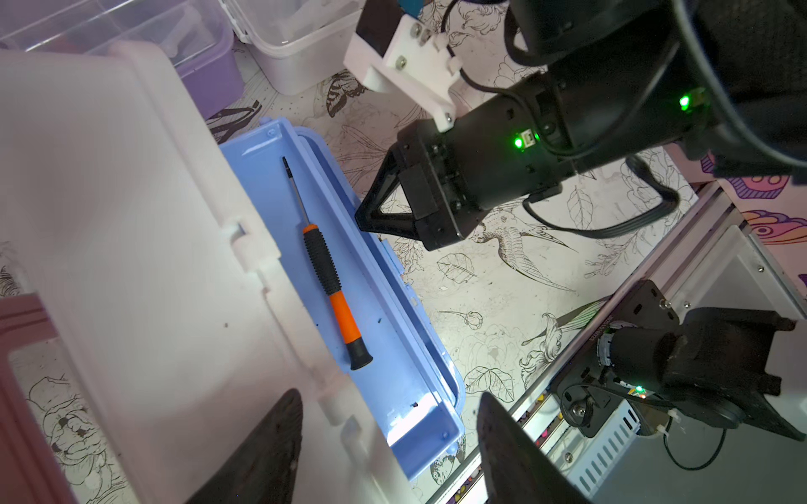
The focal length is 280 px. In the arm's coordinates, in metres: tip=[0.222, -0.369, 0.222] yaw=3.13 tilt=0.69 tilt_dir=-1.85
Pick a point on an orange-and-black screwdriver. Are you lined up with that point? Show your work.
Orange-and-black screwdriver: pixel (332, 279)
Going straight down, the gripper lands at: (353, 342)
Offset right in the picture ≈ -0.022 m
Offset up in the picture ≈ 0.054 m
Picture right, in the arm's axes = (cos(yaw), sin(yaw)) = (cos(3.13), sin(3.13)) = (-1.000, 0.012)
Picture up, in the arm's axes = (-sin(yaw), cos(yaw)) = (-0.012, -1.000)
Move = offset right × picture right + offset up × picture up = -0.022 × (-1.000, 0.012) + 0.054 × (-0.012, -1.000) = (0.021, -0.054) m
Goal = tip + move = (0.222, -0.369) + (0.021, -0.054) = (0.243, -0.423) m
Distance to move = √(0.021² + (-0.054)²) = 0.058 m
Lined up (within 0.02 m)? 0.058 ≥ 0.02, so no
